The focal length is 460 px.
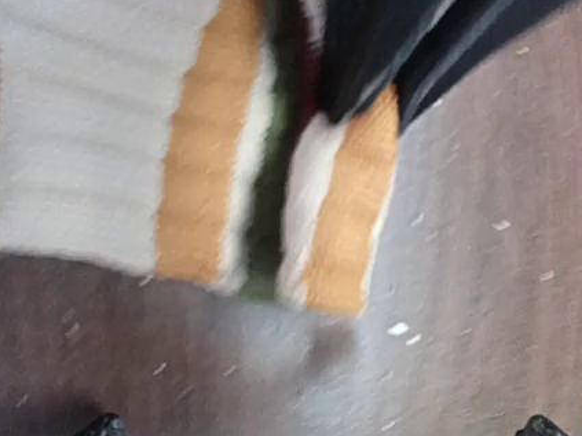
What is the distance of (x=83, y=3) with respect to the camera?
0.093 metres

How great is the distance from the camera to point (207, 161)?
10.4 cm

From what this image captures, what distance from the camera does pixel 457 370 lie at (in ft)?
0.464

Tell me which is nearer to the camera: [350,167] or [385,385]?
[350,167]

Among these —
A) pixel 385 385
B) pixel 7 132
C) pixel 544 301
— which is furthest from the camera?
pixel 544 301

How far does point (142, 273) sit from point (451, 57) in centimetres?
8.3

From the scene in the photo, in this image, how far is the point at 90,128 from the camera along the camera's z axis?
0.096 metres

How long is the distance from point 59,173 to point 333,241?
0.062 metres

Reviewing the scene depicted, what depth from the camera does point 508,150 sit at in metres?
0.145

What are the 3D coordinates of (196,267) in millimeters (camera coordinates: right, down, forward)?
(-22, 11, 105)

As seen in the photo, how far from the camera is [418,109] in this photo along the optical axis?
0.098 meters

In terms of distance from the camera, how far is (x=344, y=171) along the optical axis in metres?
0.097

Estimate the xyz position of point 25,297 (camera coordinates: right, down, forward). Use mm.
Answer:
(-62, 19, 95)

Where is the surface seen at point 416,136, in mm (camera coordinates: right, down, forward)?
(36, -24, 131)

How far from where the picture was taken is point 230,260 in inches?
4.32

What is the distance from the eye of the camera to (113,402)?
10.4 centimetres

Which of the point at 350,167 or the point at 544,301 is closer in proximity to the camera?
the point at 350,167

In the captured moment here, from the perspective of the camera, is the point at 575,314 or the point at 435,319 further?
the point at 575,314

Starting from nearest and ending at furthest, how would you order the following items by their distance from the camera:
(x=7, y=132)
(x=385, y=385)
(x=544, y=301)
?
1. (x=7, y=132)
2. (x=385, y=385)
3. (x=544, y=301)

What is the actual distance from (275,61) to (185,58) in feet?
0.073

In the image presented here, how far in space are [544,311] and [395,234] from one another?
7.8 cm

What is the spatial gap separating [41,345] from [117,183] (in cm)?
4.3

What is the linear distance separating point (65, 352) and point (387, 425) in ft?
0.314
